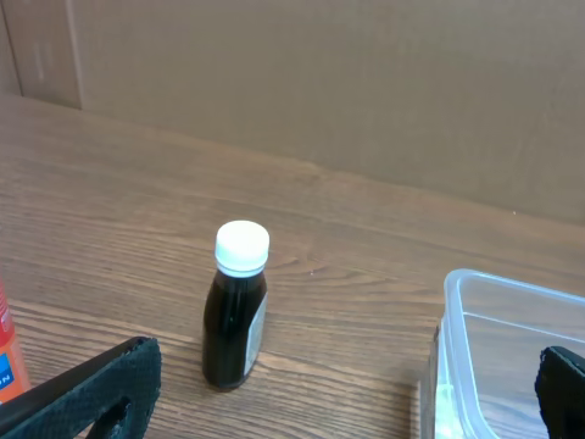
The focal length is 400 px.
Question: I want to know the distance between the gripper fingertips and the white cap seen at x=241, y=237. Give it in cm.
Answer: About 14.3 cm.

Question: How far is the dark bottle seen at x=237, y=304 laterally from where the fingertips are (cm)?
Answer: Left: 6.3 cm.

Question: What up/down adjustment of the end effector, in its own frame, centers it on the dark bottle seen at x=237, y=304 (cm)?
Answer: Down: 7.1 cm.

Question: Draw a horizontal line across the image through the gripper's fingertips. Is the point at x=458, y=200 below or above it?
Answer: Above.

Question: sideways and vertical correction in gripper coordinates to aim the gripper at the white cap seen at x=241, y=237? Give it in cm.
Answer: Left: 5.9 cm; down: 3.4 cm.

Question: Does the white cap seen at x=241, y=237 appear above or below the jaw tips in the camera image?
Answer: Above.

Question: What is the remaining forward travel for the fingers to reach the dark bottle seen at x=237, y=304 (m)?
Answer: About 0.113 m.

